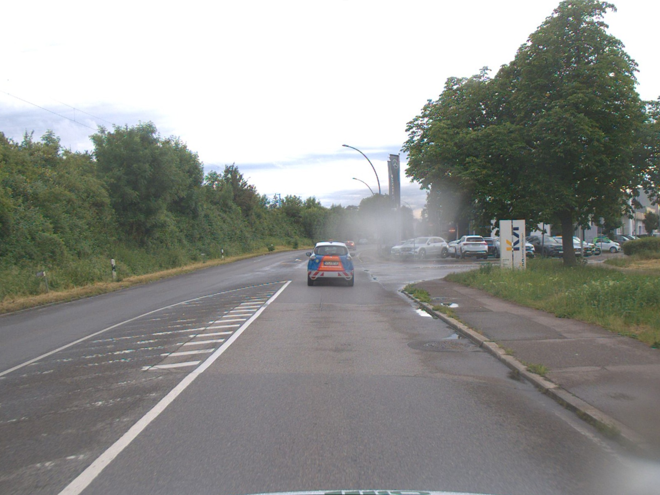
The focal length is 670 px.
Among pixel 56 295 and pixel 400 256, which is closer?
pixel 56 295

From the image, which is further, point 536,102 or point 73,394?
point 536,102

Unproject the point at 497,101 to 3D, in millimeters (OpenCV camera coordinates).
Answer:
(6889, -5730, 27260)

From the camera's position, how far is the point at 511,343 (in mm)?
9656

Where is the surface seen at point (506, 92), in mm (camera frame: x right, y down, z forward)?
(7203, -6020, 26953)

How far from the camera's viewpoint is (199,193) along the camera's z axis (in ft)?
187

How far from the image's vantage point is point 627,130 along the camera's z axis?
81.1ft

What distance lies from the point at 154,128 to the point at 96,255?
1164 cm

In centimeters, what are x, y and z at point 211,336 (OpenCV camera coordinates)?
(-191, 138, 1079)

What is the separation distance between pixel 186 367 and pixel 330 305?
8.51 metres

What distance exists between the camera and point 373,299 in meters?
17.9

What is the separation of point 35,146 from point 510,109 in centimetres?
2601

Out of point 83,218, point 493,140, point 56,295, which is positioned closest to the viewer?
point 56,295

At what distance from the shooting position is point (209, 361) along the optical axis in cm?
865

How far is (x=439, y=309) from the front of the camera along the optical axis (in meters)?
14.8

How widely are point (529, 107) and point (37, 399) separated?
2247 centimetres

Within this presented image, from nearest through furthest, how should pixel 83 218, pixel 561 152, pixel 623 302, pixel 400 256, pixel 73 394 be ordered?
1. pixel 73 394
2. pixel 623 302
3. pixel 561 152
4. pixel 83 218
5. pixel 400 256

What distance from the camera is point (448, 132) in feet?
89.5

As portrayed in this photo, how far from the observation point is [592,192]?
1004 inches

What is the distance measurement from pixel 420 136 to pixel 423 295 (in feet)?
42.2

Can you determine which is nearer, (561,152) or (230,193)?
(561,152)

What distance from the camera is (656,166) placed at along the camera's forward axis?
25.6 m

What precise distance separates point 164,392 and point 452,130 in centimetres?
2196
